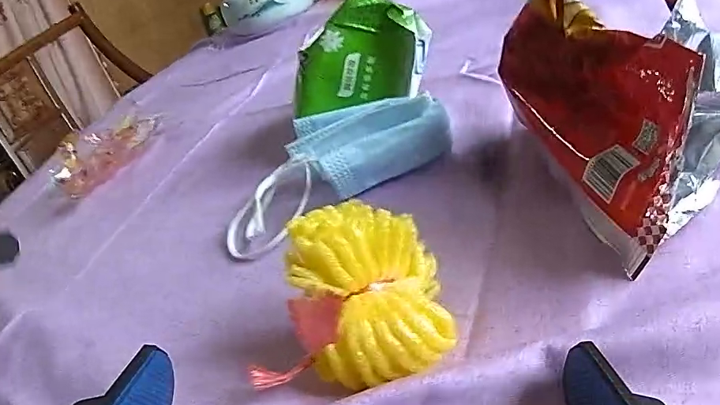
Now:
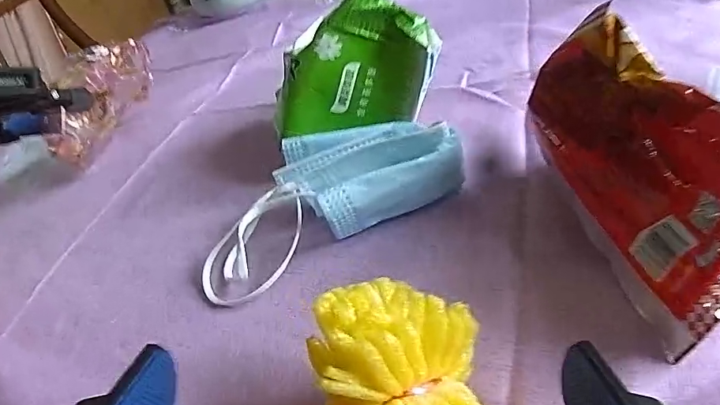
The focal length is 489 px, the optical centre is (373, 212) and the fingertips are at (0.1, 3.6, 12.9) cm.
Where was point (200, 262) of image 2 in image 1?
[227, 228]
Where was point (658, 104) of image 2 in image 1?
[601, 51]
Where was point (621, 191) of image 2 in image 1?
[575, 130]
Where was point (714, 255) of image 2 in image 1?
[653, 170]
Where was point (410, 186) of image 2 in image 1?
[398, 147]
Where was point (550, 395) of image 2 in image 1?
[513, 308]
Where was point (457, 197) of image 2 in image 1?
[447, 159]
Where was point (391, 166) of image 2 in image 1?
[382, 131]
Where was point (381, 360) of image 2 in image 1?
[333, 257]
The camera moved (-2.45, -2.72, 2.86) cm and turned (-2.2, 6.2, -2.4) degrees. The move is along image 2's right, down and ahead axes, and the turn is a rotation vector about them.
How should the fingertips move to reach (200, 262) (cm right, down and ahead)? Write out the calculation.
Same point in image 1: (227, 228)
Lens distortion: small
With the camera's turn undone = (227, 228) rotated by (2.2, -6.2, 2.4) degrees = (167, 202)
Disparity in y = 202 − 262 = -60 px
Pixels from centre = 202 − 212 = -10 px
Depth = (focal length × move down − pixels from centre × move ahead) ÷ disparity = (489 × (-2.72) − (-10) × 2.86) ÷ (-60) = (-1330.08 − (-28.6)) ÷ (-60) = -1301.48 ÷ (-60) = 21.7 cm
Right of the camera ≈ -8.1 cm
Down from the camera ≈ 2.3 cm
From the fingertips = (right, down, depth) − fingertips = (-8.1, 2.3, 21.7) − (0.1, 3.6, 12.9) = (-8.2, -1.3, 8.8) cm
Between the fingers? no
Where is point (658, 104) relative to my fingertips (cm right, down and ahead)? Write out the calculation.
Same point in image 1: (601, 51)
Lens distortion: too large to triangulate
Estimated depth ≈ 13.8 cm
Right of the camera ≈ 9.3 cm
Down from the camera ≈ -3.5 cm
From the fingertips = (right, down, depth) − fingertips = (9.3, -3.5, 13.8) − (0.1, 3.6, 12.9) = (9.2, -7.1, 0.9) cm
Between the fingers? no
